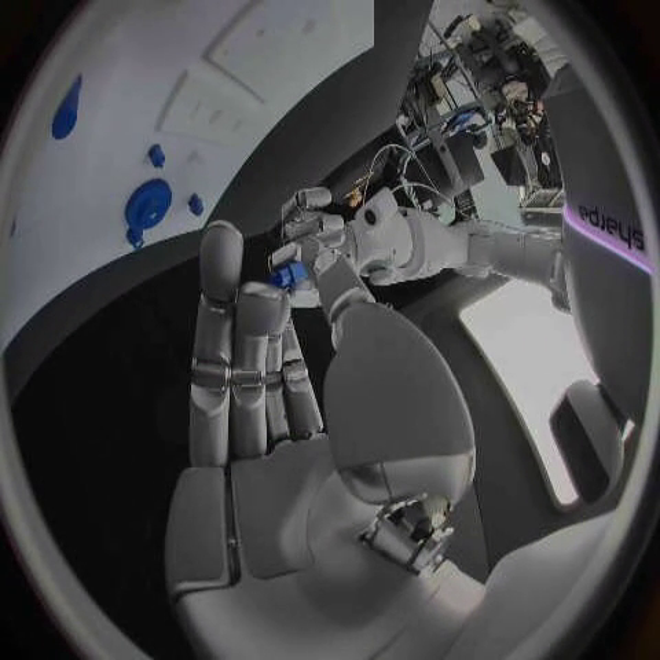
In this picture, how far from the camera is the point at x=354, y=140?
1. 43.1 cm
2. 86.7 cm
-> 1
Work out how far the point at x=356, y=168 is from the point at x=336, y=180.
1. 8.7 cm
2. 18.5 cm
3. 39.3 cm
4. 4.1 cm
-> 2
At what distance from the camera does the point at x=194, y=186 appear?
1. 6.4 cm
2. 11.0 cm
3. 19.0 cm
-> 3
Can you tell me whether the point at x=336, y=180 or the point at x=194, y=202 is closer to the camera?
1. the point at x=194, y=202
2. the point at x=336, y=180
-> 1
